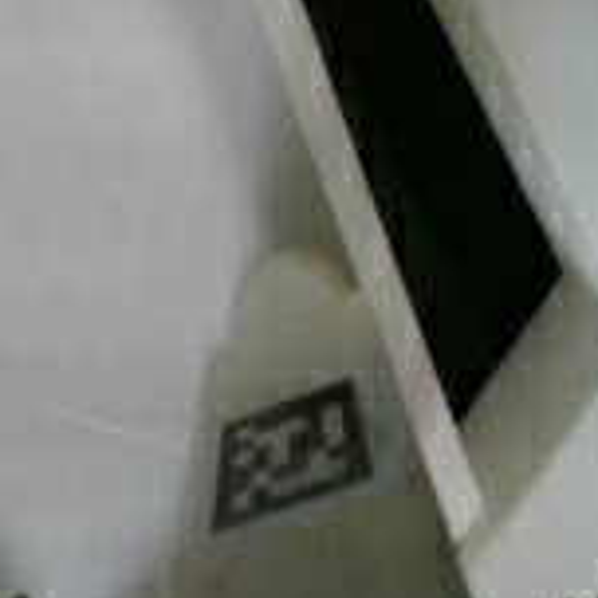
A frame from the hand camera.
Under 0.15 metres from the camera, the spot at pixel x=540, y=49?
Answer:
yes
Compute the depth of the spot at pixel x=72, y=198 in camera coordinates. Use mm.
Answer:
134
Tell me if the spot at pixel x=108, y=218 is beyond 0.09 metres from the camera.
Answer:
yes
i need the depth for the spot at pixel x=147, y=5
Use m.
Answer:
0.13
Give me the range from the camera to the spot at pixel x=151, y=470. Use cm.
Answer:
14
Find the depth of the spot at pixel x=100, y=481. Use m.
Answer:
0.14
